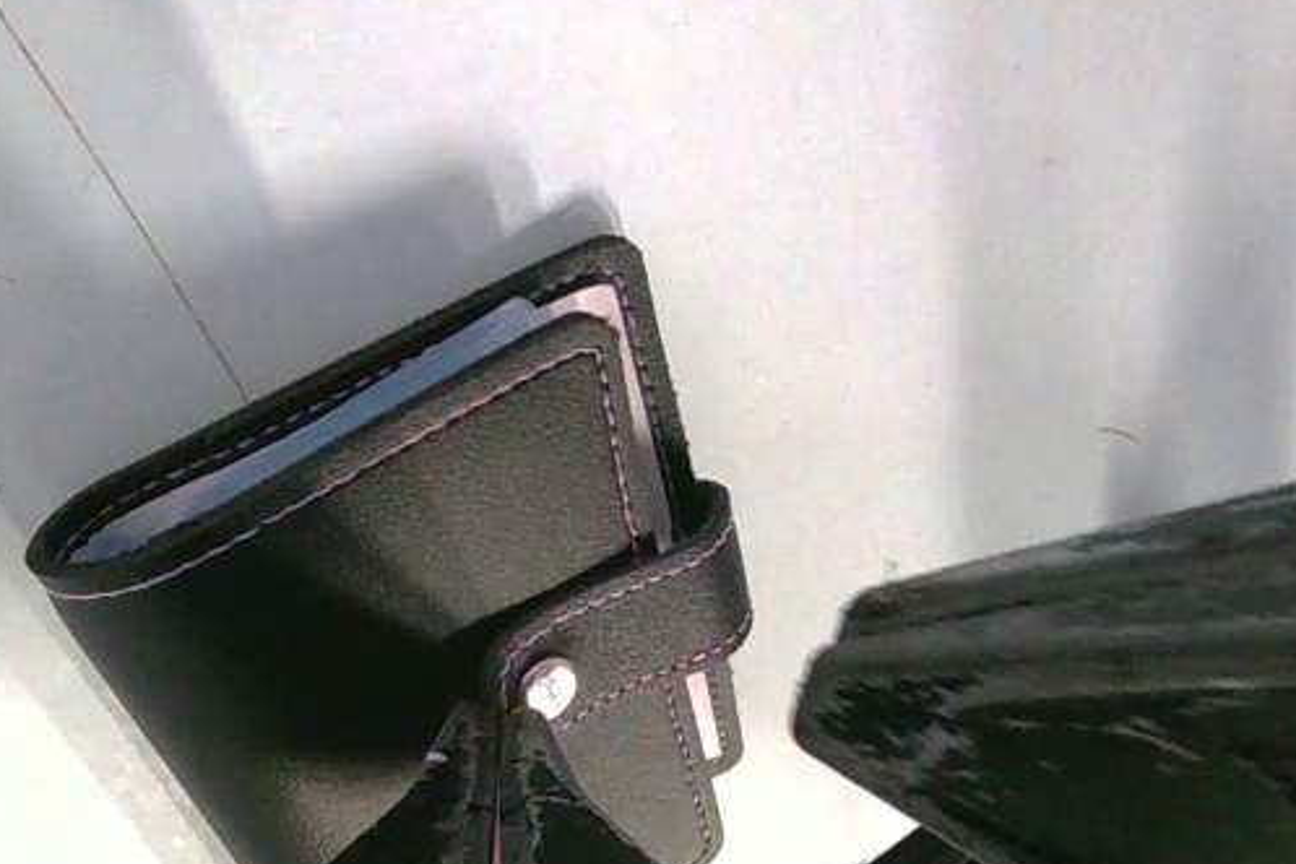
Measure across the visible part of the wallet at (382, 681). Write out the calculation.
True span: about 8.3 cm
Opposite edges: (179, 783), (728, 509)
Apparent span = sqrt((728 - 179)^2 + (783 - 509)^2) = 614 px
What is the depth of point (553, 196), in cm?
13.5
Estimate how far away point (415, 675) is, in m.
0.145
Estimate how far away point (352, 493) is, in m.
0.128
